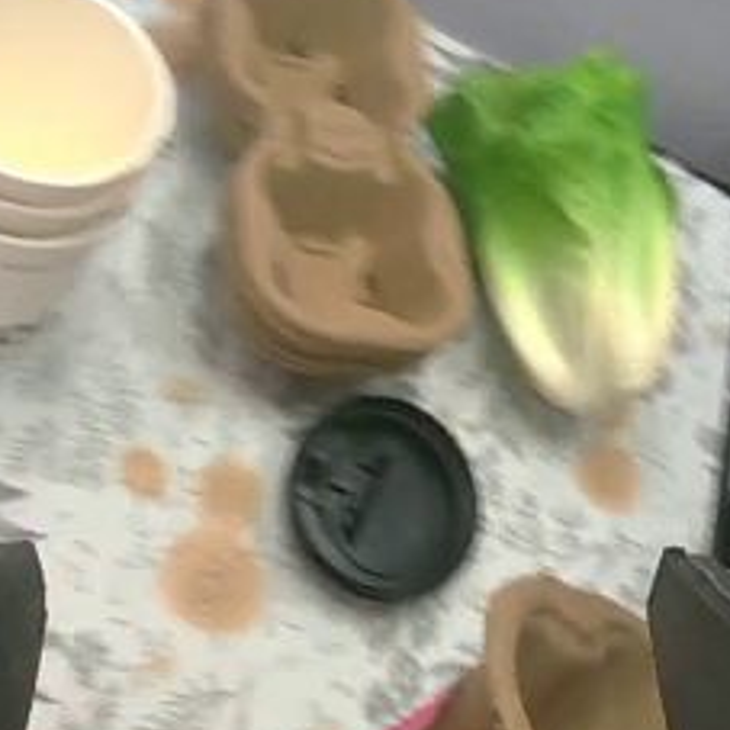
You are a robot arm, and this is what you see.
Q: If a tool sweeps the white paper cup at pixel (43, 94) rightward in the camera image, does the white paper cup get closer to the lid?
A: Yes.
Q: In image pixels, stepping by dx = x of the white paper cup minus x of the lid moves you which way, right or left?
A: Left.
